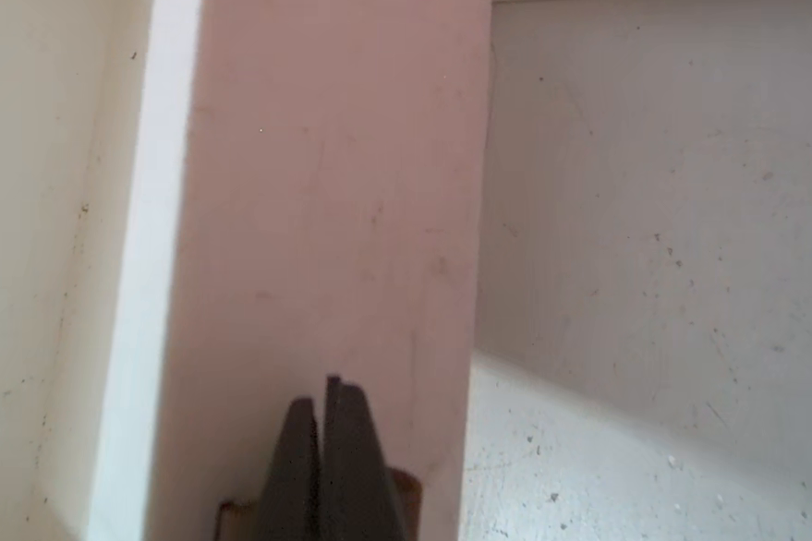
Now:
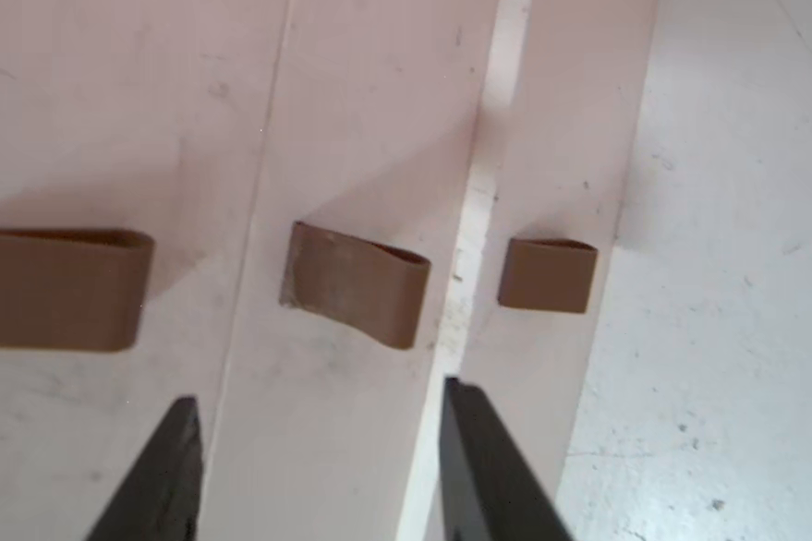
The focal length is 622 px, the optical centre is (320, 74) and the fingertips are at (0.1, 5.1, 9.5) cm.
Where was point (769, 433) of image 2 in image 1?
[585, 435]
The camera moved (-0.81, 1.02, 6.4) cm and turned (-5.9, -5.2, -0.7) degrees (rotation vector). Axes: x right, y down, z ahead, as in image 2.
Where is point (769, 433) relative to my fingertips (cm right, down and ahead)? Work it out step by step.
Same point in image 1: (585, 435)
Lens distortion: small
With the camera's turn undone = (585, 435) rotated by (5.9, 5.2, 0.7) degrees = (634, 370)
Disparity in x = 634 - 769 = -135 px
Pixels from centre = 634 - 320 = 314 px
Depth = (focal length * move right - pixels from centre * move ahead) / disparity = (622 * (-0.81) - 314 * 6.4) / (-135) = (-503.82 - 2009.6) / (-135) = -2513.42 / (-135) = 18.6 cm
Right of the camera: about 13.5 cm
Down from the camera: about 10.1 cm
Offset = (right, down, depth) - fingertips = (13.5, 10.1, 18.6) - (0.1, 5.1, 9.5) = (13.4, 5.0, 9.1) cm
Between the fingers? no
